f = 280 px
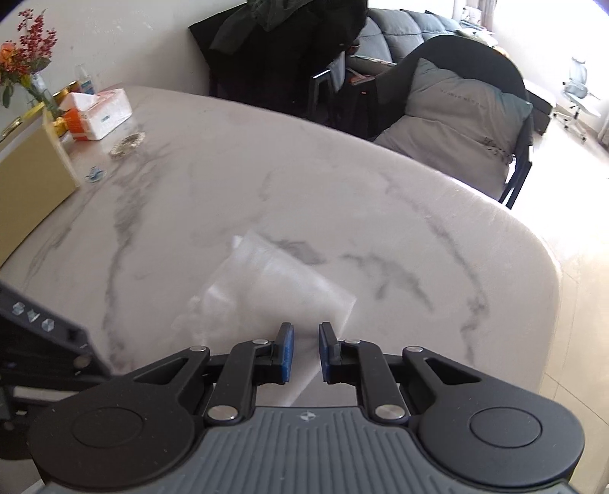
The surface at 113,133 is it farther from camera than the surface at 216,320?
Yes.
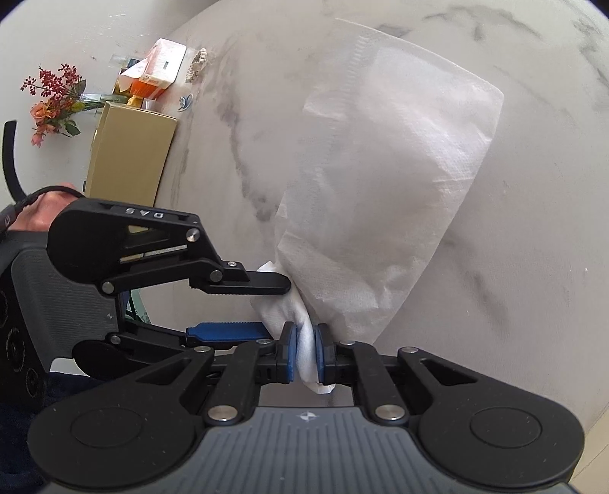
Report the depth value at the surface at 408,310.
0.131 meters.
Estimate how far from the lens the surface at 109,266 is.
0.125 meters.
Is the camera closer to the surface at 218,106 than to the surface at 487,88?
No.
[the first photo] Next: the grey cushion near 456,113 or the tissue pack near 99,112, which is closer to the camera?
The tissue pack.
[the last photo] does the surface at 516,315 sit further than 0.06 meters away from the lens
Yes.
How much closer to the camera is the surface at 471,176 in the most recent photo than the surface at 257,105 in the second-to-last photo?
0.843 meters.
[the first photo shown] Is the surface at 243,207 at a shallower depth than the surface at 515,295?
No.
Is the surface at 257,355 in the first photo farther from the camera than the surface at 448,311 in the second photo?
No.
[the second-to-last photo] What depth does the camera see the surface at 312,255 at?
0.214 meters.
